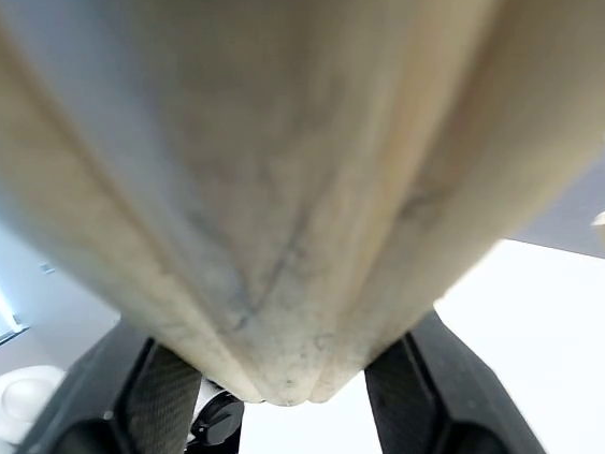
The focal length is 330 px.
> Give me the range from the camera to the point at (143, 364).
about 0.058 metres
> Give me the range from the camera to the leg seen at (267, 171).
about 0.041 metres
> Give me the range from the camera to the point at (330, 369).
about 0.075 metres
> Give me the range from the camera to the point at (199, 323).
about 0.060 metres
